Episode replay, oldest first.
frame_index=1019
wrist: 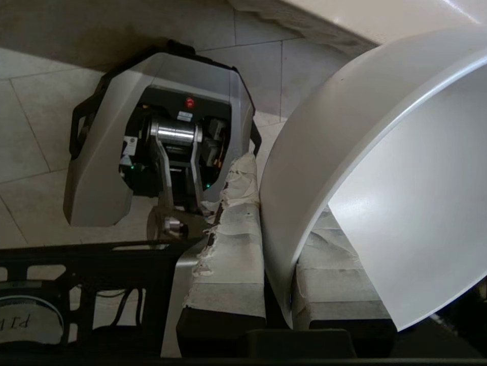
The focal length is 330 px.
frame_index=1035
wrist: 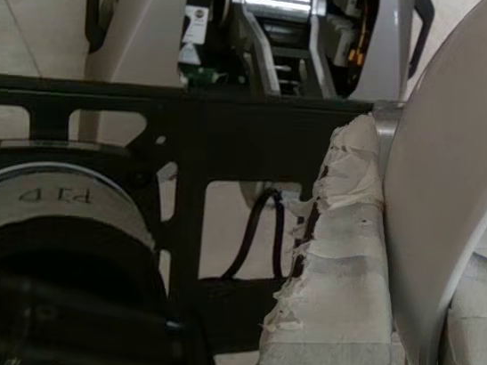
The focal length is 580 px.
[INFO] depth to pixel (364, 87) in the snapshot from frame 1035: 101 cm
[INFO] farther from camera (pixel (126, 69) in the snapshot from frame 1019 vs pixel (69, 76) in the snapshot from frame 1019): Pixel (69, 76) in the snapshot from frame 1019
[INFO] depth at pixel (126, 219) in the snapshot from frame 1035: 25 cm
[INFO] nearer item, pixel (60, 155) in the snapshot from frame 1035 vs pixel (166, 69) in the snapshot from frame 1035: Pixel (60, 155) in the snapshot from frame 1035
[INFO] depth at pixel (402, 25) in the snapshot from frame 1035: 98 cm
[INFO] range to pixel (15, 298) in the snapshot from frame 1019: 30 cm
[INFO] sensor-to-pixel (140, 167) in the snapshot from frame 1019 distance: 112 cm
